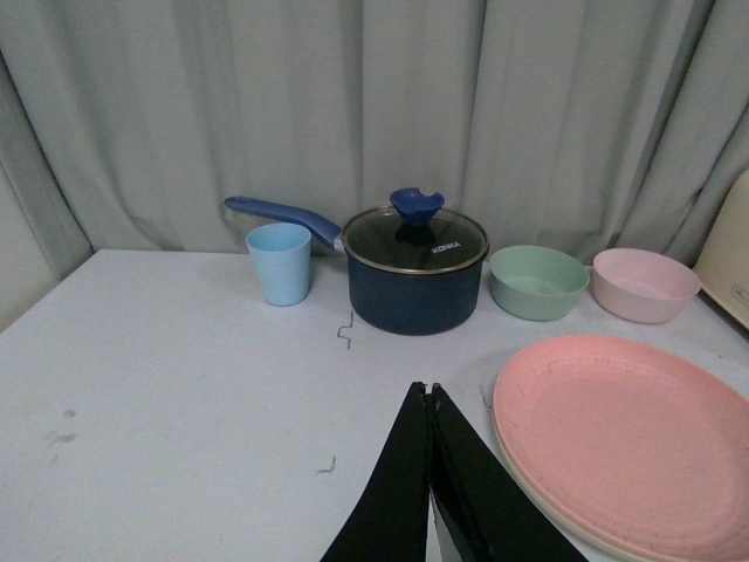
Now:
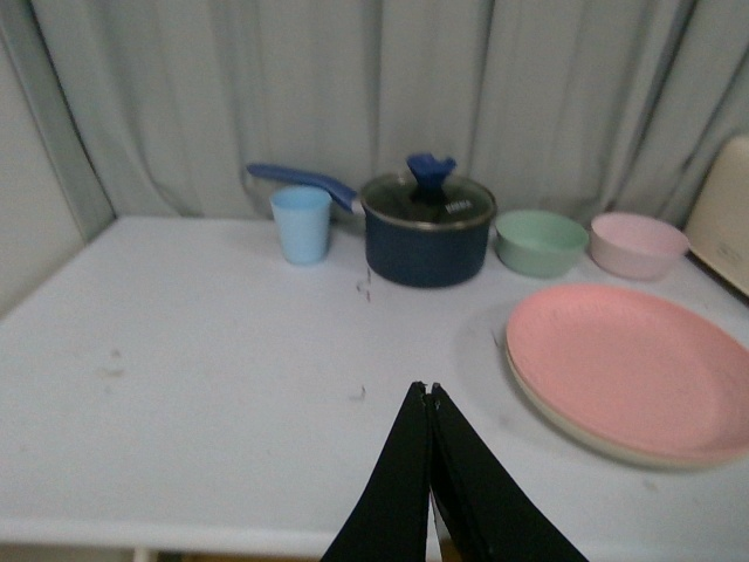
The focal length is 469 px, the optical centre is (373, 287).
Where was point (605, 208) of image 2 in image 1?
[609, 242]
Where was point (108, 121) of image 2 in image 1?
[78, 154]
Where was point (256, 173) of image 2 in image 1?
[235, 208]
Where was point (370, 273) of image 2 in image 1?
[353, 316]
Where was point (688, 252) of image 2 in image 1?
[700, 292]
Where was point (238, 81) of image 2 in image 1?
[212, 112]
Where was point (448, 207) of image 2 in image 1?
[435, 250]
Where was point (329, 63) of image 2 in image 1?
[308, 94]
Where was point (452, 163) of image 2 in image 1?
[440, 199]
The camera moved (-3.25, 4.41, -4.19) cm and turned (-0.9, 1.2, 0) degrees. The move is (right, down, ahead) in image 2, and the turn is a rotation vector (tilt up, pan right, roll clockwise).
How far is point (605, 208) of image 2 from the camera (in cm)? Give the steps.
Match in image 1: (609, 242)
Lens distortion: small
With the camera's turn undone = (609, 242) rotated by (0.9, -1.2, 0) degrees = (597, 235)
Disparity in y = 235 − 208 = 27 px
Pixels from centre = 235 − 287 = -52 px
Depth = (focal length × move down − pixels from centre × move ahead) / disparity = (469 × 4.41 − (-52) × (-4.19)) / 27 = (2068.29 − 217.88) / 27 = 1850.41 / 27 = 68.5 cm
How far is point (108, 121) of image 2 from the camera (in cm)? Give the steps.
Match in image 1: (78, 154)
Lens distortion: small
With the camera's turn undone = (78, 154) rotated by (0.9, -1.2, 0) degrees = (63, 144)
Disparity in x = 63 − 108 = -45 px
Pixels from centre = 63 − 373 = -310 px
Depth = (focal length × move right − pixels from centre × move ahead) / disparity = (469 × (-3.25) − (-310) × (-4.19)) / (-45) = (-1524.25 − 1298.9) / (-45) = -2823.15 / (-45) = 62.7 cm
